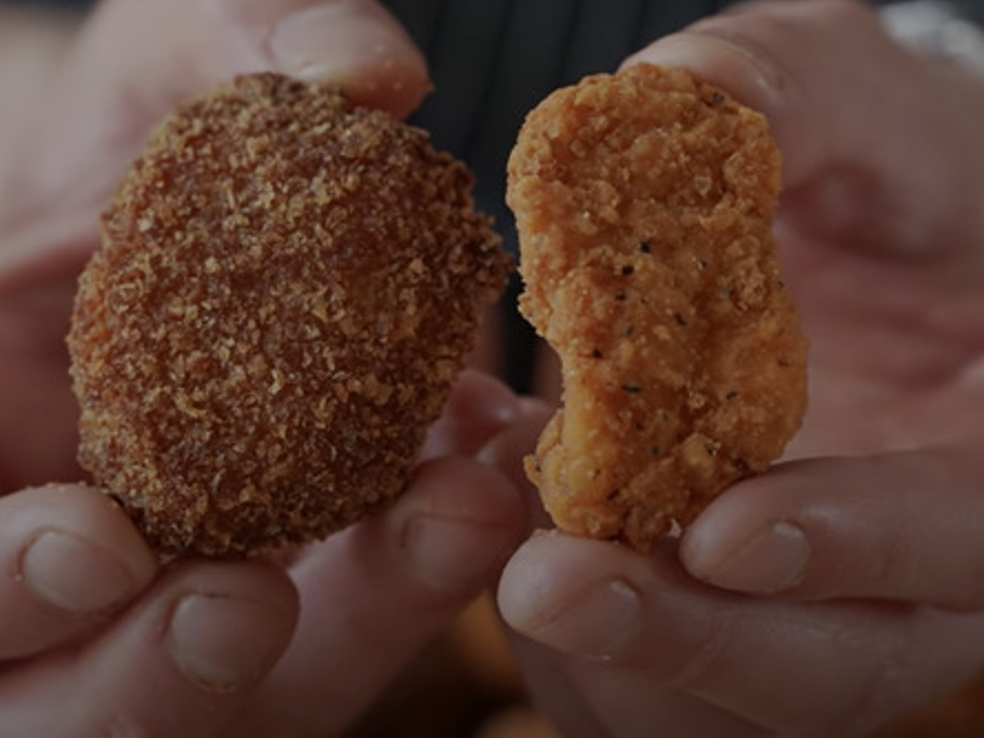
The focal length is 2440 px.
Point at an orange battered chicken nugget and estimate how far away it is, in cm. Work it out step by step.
Pixel: (654, 300)
Edge pixels: (641, 65), (668, 530)
Apparent size = sqrt((668 - 641)^2 + (530 - 65)^2) = 466 px
Real size ≈ 5.1 cm
Depth = focal length * real size / apparent size = 2440 * 5.1 / 466 = 26.7 cm
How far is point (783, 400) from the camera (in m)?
0.267
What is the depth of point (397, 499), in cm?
28.9
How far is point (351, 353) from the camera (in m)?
0.279
